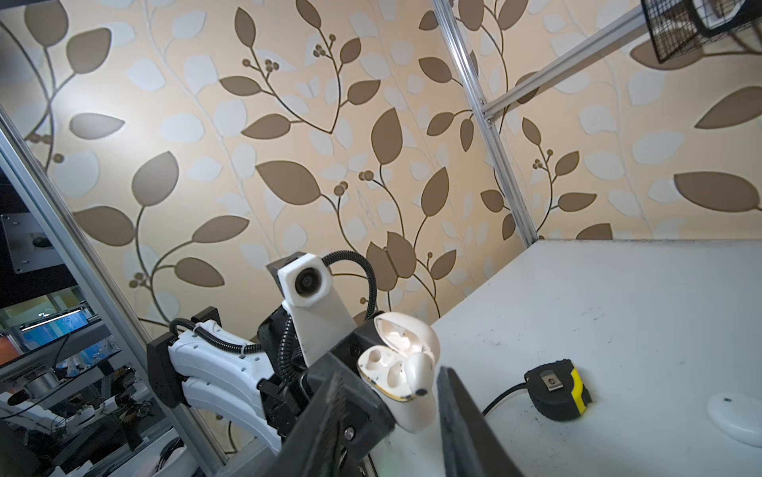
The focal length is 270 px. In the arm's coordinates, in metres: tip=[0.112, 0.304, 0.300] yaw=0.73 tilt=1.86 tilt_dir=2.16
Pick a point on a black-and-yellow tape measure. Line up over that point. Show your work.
Black-and-yellow tape measure: pixel (556, 387)
Where the gripper would land: below the picture
Error right in the picture ≈ 0.119 m
Error up in the picture ≈ 0.237 m
Picture right, in the arm's axes = (cos(yaw), sin(yaw)) = (cos(0.73), sin(0.73)) = (0.745, 0.667)
Picture up, in the arm's axes = (-sin(yaw), cos(yaw)) = (-0.667, 0.745)
Move = error right * picture right + error up * picture up = 0.119 * (0.745, 0.667) + 0.237 * (-0.667, 0.745) = (-0.069, 0.256) m
New position = tip + move = (0.112, 0.304) + (-0.069, 0.256) = (0.043, 0.560) m
Length of the move = sqrt((-0.069)^2 + 0.256^2) = 0.265 m
Lined up already (within 0.02 m)? 0.265 >= 0.02, so no
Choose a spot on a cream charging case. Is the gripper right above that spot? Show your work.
Cream charging case: pixel (405, 396)
Where the gripper would land: below the picture
Error right in the picture ≈ -0.008 m
Error up in the picture ≈ 0.036 m
Picture right, in the arm's axes = (cos(yaw), sin(yaw)) = (cos(0.73), sin(0.73)) = (0.745, 0.667)
Picture up, in the arm's axes = (-sin(yaw), cos(yaw)) = (-0.667, 0.745)
Move = error right * picture right + error up * picture up = -0.008 * (0.745, 0.667) + 0.036 * (-0.667, 0.745) = (-0.030, 0.021) m
New position = tip + move = (0.112, 0.304) + (-0.030, 0.021) = (0.082, 0.325) m
Length of the move = sqrt((-0.030)^2 + 0.021^2) = 0.037 m
Lined up (within 0.02 m)? 0.037 >= 0.02, so no
